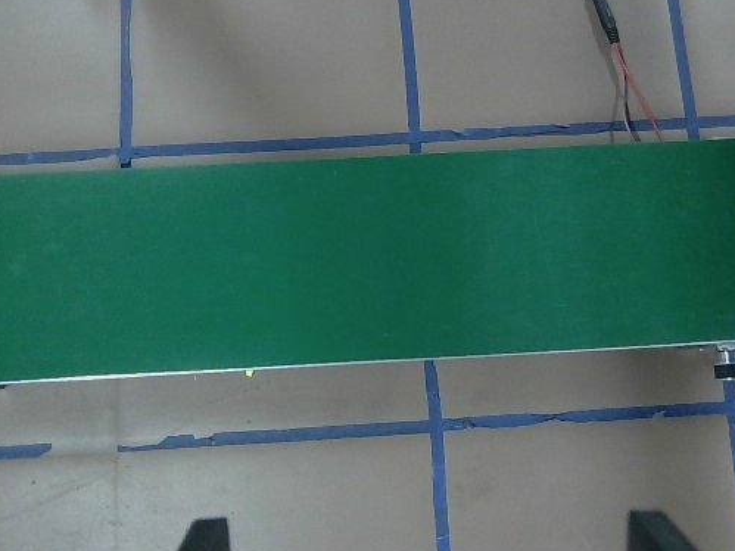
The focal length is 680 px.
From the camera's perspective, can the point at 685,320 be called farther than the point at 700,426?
No

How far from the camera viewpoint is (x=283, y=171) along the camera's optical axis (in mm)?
496

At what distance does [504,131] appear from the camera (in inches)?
22.68

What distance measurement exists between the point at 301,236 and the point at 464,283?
121 millimetres

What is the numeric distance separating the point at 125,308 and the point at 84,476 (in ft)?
0.50

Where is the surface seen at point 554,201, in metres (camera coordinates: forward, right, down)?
(0.494, 0.136, -0.054)

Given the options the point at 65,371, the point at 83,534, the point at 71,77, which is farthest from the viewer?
the point at 71,77

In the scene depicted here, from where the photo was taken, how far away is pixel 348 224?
0.49m

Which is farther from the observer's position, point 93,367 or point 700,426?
point 700,426

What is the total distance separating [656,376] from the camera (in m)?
0.55

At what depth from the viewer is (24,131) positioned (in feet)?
1.89

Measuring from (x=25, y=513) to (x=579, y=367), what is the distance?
45.0cm

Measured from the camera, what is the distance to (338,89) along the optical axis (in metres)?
0.58

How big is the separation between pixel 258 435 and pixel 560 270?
264 mm

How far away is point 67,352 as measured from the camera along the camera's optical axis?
47.4 cm

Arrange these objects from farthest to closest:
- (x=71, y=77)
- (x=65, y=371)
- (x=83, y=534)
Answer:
(x=71, y=77) > (x=83, y=534) > (x=65, y=371)

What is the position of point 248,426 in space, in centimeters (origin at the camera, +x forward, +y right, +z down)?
(53.9, -9.4, 12.0)

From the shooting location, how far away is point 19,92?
58.0 centimetres

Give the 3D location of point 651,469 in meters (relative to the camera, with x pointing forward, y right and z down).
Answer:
(0.535, 0.225, 0.154)

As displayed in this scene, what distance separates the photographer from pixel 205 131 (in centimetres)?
57.5

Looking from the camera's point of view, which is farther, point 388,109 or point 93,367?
point 388,109

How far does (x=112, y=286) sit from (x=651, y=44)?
487 millimetres

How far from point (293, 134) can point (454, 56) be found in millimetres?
154
